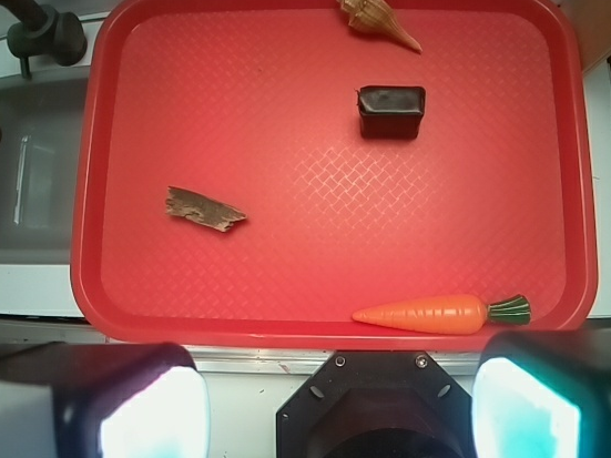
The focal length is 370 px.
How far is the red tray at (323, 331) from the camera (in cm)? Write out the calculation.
Actual size: about 40.9 cm
Edges: (80, 165), (589, 165)
Size in the image = 589 - 80 = 509 px
Distance = focal length * actual size / size in the image = 370 * 40.9 / 509 = 29.7 cm
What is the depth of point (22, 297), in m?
0.300
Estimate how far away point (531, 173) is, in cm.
29.1
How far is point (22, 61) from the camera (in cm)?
31.1
